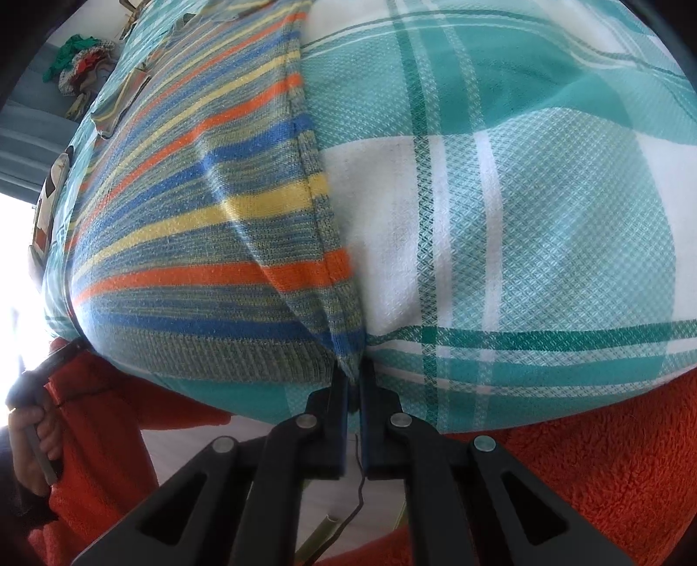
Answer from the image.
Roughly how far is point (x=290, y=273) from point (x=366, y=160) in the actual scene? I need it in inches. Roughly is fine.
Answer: It comes to 2 in.
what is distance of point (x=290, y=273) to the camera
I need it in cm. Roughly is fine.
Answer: Somewhere near 10 cm.
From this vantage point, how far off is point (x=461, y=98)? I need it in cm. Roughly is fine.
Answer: Looks like 7 cm.
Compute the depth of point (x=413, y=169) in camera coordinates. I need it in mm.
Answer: Looks like 78 mm.
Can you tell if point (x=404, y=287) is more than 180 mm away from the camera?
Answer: Nope
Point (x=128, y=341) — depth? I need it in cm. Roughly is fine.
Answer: That's 12 cm.
